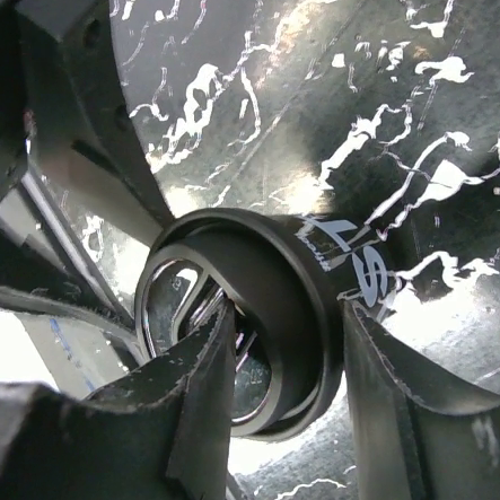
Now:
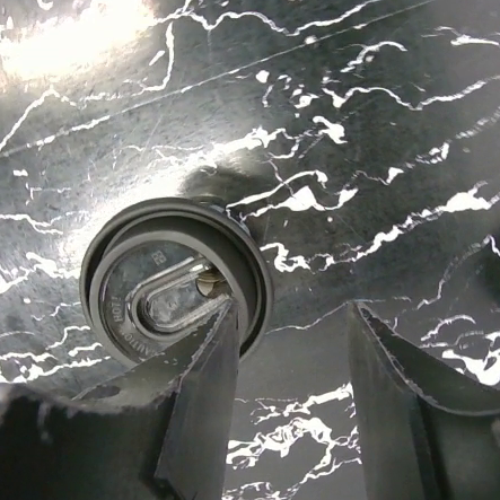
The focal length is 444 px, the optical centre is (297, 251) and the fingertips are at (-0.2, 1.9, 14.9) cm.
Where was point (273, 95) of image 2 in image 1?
[358, 73]
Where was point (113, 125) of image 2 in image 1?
[234, 192]
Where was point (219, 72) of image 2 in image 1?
[297, 85]
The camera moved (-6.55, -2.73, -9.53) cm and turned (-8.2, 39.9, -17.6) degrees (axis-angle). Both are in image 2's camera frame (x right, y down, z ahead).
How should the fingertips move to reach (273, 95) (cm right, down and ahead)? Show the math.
In image 1: (358, 73)
Lens distortion: small
Without the rotation = (358, 73) rotated by (8.2, -39.9, 17.6) degrees = (97, -55)
Shift in x = 97 - 273 = -176 px
Pixels from centre = 97 - 297 = -200 px
Depth = (focal length * move right - pixels from centre * move ahead) / shift = (444 * (-6.55) - (-200) * (-9.53)) / (-176) = (-2908.2 - 1906) / (-176) = -4814.2 / (-176) = 27.4 cm
Right of the camera = (x - centre x) * depth / focal length = (273 - 297) * 27.4 / 444 = -1.5 cm
Down from the camera = (y - centre y) * depth / focal length = (95 - 251) * 27.4 / 444 = -9.6 cm
From the fingertips = (right, down, depth) - fingertips = (-1.5, -9.6, 27.4) - (-0.2, 1.9, 14.9) = (-1.3, -11.5, 12.5) cm
Is that point where the fingertips would close? no
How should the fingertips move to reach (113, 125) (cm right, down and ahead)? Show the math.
In image 1: (234, 192)
Lens distortion: small
Without the rotation = (234, 192) rotated by (8.2, -39.9, 17.6) degrees = (-150, -9)
Shift in x = -150 - 113 = -263 px
Pixels from centre = -150 - 297 = -447 px
Depth = (focal length * move right - pixels from centre * move ahead) / shift = (444 * (-6.55) - (-447) * (-9.53)) / (-263) = (-2908.2 - 4259.91) / (-263) = -7168.11 / (-263) = 27.3 cm
Right of the camera ~ -11.5 cm
Down from the camera ~ -7.8 cm
From the fingertips = (right, down, depth) - fingertips = (-11.5, -7.8, 27.3) - (-0.2, 1.9, 14.9) = (-11.3, -9.7, 12.4) cm
Is that point where the fingertips would close? no
